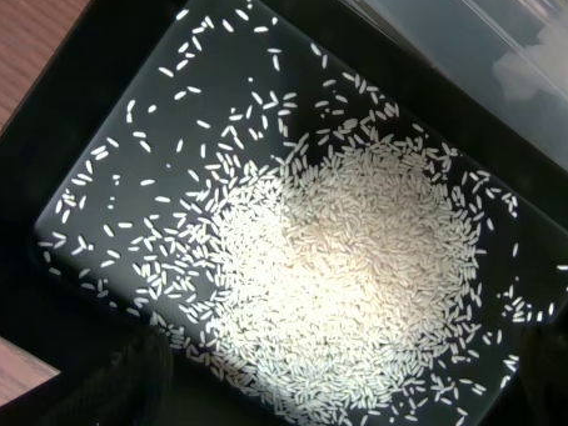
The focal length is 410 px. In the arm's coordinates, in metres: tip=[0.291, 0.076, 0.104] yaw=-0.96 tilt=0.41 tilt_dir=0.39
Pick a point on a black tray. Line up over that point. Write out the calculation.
Black tray: pixel (6, 296)
Where the gripper would land: (319, 258)
Error right in the image: about -0.135 m
Error up in the image: about -0.014 m
Image right, in the arm's axes = (cos(yaw), sin(yaw)) = (cos(-0.96), sin(-0.96)) = (0.574, -0.819)
Image up, in the arm's axes = (-sin(yaw), cos(yaw)) = (0.819, 0.574)
Move = error right * image right + error up * image up = -0.135 * (0.574, -0.819) + (-0.014) * (0.819, 0.574) = (-0.089, 0.103) m
New position = tip + move = (0.291, 0.076) + (-0.089, 0.103) = (0.202, 0.179) m
Distance to move = sqrt((-0.089)^2 + 0.103^2) = 0.136 m
Lined up to begin with (within 0.02 m)? 0.136 >= 0.02, so no
